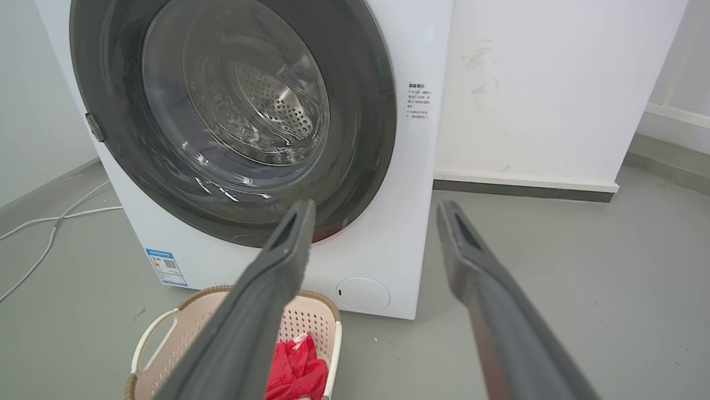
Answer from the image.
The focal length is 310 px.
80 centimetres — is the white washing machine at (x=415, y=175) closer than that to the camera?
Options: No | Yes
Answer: Yes
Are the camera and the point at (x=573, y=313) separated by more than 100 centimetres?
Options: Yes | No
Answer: No
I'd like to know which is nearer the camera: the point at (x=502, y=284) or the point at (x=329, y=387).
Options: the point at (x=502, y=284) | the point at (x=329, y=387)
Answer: the point at (x=502, y=284)
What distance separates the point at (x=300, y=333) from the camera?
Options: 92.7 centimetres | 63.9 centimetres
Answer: 63.9 centimetres
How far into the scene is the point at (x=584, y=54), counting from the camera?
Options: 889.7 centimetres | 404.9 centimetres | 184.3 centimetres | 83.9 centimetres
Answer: 83.9 centimetres
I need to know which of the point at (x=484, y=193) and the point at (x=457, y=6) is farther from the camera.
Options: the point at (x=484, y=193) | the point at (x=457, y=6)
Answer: the point at (x=484, y=193)
